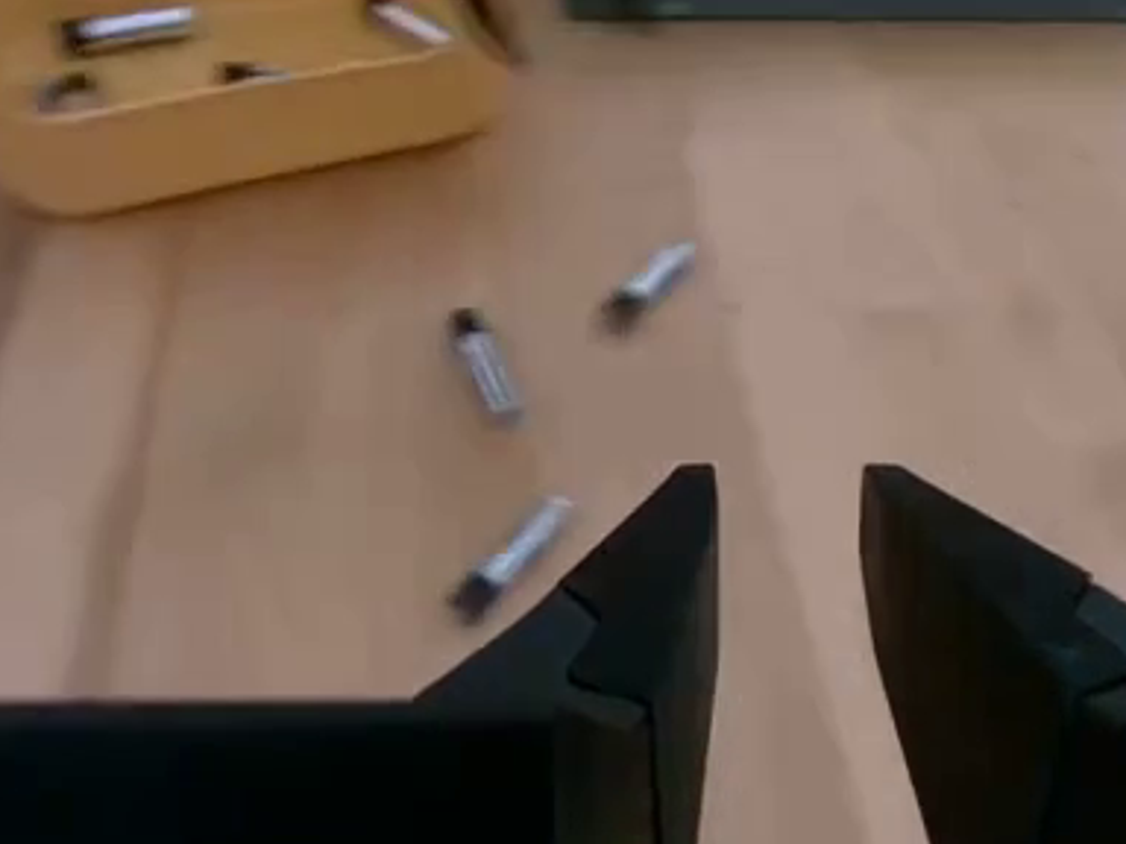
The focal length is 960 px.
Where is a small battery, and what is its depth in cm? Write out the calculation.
Pixel: (491, 578)
Edges: (458, 611), (568, 501)
Apparent size = sqrt((568 - 458)^2 + (611 - 501)^2) = 156 px
Real size: about 4.4 cm
Depth = focal length * real size / apparent size = 960 * 4.4 / 156 = 27.1 cm
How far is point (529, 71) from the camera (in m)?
0.415
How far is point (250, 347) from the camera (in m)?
0.311
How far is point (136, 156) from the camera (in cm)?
31.7
